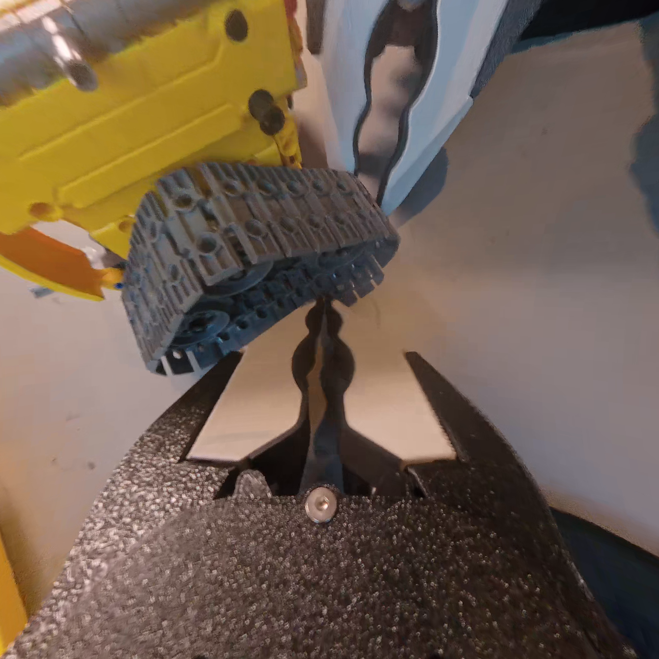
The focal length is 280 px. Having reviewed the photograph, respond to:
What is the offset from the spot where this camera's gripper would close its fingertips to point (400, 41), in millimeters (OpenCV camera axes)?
(41, -152, 7)

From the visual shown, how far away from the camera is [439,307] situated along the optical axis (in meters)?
0.15

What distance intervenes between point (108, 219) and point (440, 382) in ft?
0.39

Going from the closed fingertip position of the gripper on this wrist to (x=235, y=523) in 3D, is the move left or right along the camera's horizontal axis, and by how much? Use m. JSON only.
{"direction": "left", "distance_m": 0.017}

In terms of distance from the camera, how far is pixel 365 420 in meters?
0.07

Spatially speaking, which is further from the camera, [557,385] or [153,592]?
[557,385]

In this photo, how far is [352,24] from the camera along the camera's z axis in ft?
0.35

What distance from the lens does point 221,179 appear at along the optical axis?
85 millimetres

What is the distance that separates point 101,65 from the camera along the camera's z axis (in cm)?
5.7

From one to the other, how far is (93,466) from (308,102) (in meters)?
0.25

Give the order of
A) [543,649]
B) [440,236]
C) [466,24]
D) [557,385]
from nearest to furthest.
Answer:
[543,649] → [466,24] → [557,385] → [440,236]

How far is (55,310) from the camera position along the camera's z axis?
0.537ft

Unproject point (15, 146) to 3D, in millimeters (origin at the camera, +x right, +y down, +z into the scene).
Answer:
(-68, -40, 60)

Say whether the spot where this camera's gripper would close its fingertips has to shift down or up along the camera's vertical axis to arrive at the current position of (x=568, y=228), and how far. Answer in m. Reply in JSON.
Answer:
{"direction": "up", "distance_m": 0.044}

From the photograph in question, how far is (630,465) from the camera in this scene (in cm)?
12.9

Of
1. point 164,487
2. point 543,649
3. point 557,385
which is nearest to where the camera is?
point 543,649

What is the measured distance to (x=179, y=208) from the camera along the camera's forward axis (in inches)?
3.17

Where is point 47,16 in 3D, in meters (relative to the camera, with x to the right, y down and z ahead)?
(-0.050, -0.056, 0.049)

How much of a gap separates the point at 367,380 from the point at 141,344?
0.09 m

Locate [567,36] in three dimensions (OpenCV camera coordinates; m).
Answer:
(0.163, -0.201, 0.190)

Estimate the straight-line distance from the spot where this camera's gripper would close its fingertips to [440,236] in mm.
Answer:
77

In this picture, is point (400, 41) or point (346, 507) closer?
point (346, 507)

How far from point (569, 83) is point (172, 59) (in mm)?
248

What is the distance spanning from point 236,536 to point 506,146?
234mm

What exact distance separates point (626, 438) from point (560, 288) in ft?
0.26

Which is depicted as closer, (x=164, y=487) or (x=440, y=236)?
(x=164, y=487)

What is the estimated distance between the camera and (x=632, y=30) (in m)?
0.19
